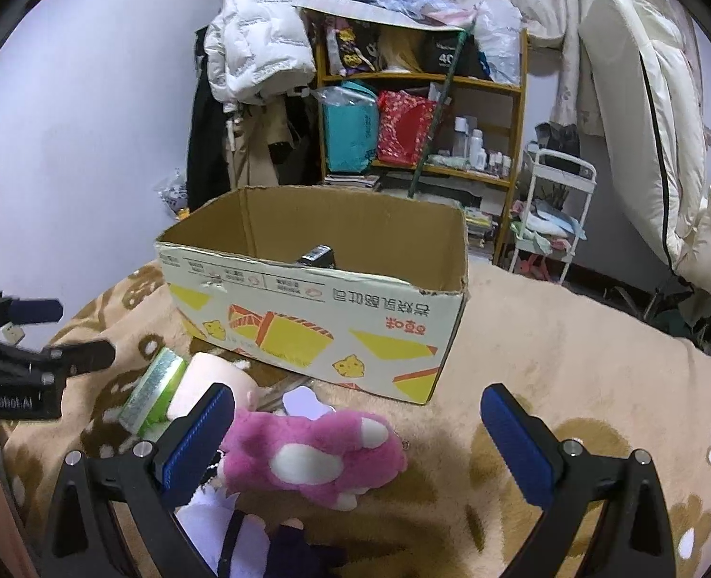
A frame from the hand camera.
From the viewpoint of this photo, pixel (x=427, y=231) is 10.9 in away.
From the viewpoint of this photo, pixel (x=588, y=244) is 39.0 in away.
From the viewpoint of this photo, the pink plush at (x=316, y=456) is 5.7 in away.
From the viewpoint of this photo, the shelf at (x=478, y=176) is 33.4 in away.
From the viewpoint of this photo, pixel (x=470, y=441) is 7.5 in away.
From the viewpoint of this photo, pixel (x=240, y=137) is 35.4 in away.
